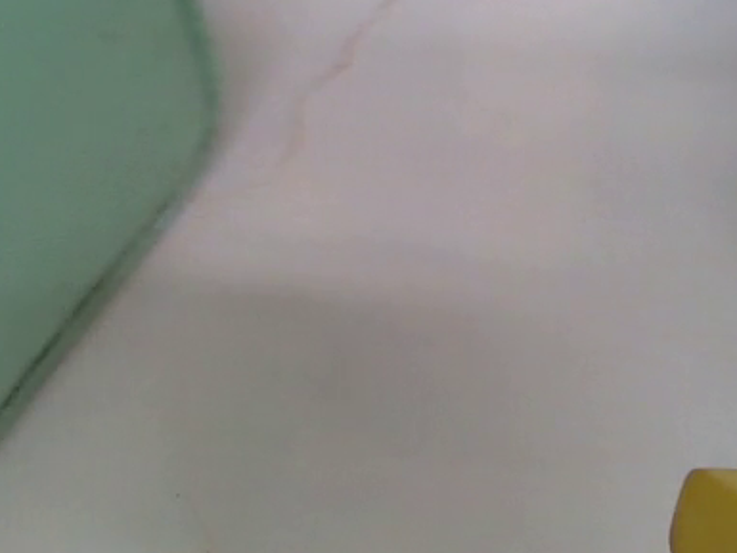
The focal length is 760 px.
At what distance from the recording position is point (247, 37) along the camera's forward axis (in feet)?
0.957

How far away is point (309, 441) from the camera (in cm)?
21.4

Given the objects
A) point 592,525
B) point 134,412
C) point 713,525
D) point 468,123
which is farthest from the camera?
point 468,123

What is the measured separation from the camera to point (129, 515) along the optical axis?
0.207 meters

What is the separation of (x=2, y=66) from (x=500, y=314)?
5.95 inches

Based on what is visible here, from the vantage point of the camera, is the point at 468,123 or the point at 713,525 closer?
the point at 713,525

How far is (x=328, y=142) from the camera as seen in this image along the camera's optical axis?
0.862 feet

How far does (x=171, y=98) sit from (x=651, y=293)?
157 mm

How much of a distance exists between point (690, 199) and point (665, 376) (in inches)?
2.30

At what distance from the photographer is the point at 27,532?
0.207 metres

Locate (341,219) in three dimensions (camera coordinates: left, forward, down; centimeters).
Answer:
(0.9, 24.7, -1.9)

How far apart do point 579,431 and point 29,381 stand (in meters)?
0.162

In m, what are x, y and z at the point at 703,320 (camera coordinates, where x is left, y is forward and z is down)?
(-0.092, 0.221, 0.012)

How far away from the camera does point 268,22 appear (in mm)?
295

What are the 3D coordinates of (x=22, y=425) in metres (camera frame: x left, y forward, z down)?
(0.106, 0.222, 0.046)

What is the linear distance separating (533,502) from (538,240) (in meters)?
0.078

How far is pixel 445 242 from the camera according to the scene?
0.788 feet

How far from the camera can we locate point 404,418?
0.704 feet

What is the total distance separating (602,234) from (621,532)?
8.6cm

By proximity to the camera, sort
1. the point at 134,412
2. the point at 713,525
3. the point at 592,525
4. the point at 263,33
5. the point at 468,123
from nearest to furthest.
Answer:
the point at 713,525
the point at 592,525
the point at 134,412
the point at 468,123
the point at 263,33

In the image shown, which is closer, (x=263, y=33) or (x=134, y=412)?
(x=134, y=412)

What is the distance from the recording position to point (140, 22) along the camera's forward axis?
0.678 feet
